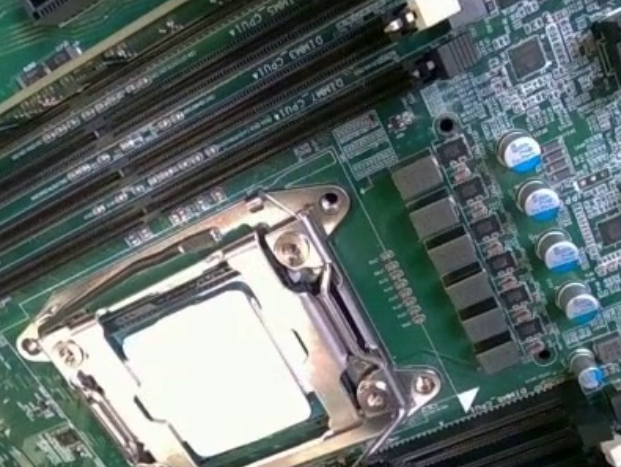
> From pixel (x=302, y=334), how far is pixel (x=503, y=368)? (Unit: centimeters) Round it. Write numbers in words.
Five centimetres.
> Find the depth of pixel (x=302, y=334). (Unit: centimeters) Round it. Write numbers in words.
Fifteen centimetres.
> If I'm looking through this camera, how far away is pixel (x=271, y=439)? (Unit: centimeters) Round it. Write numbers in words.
Seventeen centimetres.
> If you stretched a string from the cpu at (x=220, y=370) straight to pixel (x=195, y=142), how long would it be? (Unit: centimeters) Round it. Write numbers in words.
Six centimetres.
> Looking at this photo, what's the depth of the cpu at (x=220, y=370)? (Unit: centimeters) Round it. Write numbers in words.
Sixteen centimetres.
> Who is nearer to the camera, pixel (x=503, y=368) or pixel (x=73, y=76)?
Pixel (x=73, y=76).
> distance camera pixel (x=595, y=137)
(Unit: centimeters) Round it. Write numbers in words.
Fourteen centimetres.
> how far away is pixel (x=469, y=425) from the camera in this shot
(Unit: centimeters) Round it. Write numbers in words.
Sixteen centimetres.
